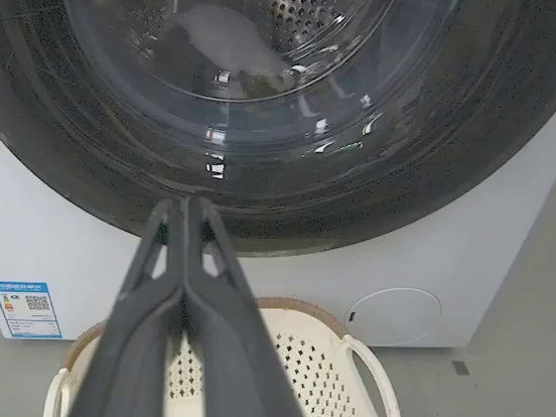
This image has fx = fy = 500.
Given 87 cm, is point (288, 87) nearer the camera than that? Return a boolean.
True
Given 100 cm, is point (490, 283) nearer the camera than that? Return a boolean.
True
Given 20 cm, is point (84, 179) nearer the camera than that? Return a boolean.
False
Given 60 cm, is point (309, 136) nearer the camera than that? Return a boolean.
True
